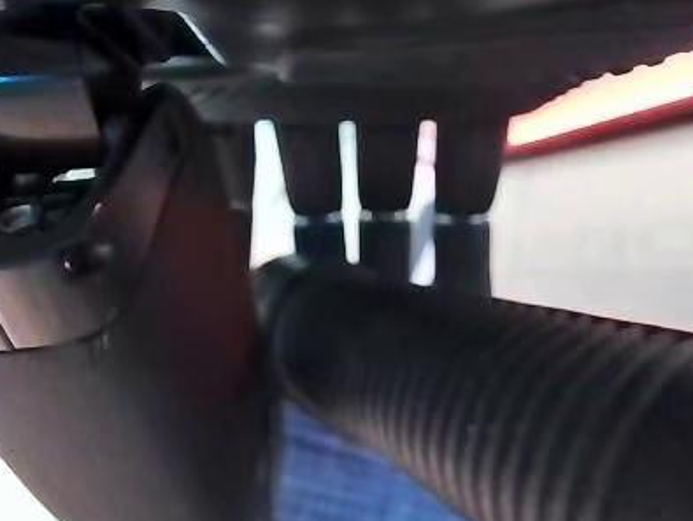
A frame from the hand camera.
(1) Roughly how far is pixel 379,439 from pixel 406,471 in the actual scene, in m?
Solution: About 0.006 m.
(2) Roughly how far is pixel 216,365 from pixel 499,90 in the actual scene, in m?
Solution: About 0.054 m.
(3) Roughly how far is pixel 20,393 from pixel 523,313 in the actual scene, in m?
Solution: About 0.066 m.
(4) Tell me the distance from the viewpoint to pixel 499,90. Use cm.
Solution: About 7.3 cm.
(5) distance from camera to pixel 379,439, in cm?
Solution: About 7.7 cm.
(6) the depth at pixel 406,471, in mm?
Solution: About 75 mm.
